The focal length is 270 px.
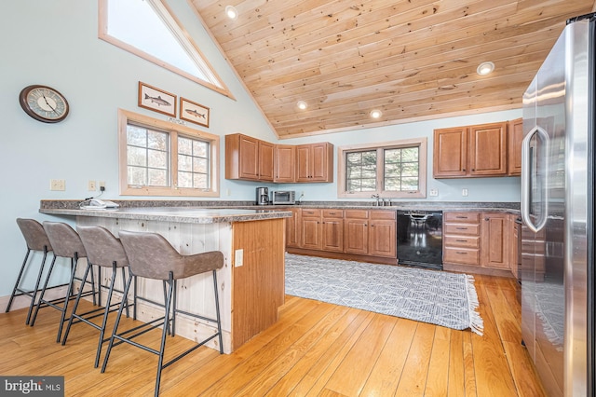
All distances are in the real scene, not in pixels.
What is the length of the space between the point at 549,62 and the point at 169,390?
2.53 metres

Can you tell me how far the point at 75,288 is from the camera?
9.32ft

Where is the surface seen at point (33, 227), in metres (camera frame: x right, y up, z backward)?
(-2.19, -0.24, -2.24)

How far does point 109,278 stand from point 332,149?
4.18 metres

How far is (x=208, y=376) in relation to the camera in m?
1.53

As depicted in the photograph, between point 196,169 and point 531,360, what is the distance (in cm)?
433

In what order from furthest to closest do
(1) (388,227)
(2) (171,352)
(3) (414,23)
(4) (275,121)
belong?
(4) (275,121), (1) (388,227), (3) (414,23), (2) (171,352)

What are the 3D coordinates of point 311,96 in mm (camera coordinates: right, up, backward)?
(245, 1848, -4891)

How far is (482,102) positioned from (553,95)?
3.47m

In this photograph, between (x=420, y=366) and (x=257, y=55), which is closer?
(x=420, y=366)

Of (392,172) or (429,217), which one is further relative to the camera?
(392,172)

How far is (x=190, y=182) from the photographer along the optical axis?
4.22 metres

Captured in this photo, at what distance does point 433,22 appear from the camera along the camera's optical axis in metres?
3.32

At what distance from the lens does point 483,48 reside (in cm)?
344

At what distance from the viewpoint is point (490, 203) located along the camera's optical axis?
412cm

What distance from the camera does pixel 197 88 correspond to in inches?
163

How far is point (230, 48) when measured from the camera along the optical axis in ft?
14.8

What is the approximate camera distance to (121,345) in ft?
6.11

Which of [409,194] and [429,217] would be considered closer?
[429,217]

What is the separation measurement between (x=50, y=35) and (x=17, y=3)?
0.96 feet

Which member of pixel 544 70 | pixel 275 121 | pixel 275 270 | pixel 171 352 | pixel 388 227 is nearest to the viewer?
pixel 544 70

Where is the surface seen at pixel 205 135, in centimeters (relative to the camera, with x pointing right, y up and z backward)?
(-147, 100, -429)

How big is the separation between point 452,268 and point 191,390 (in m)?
3.69
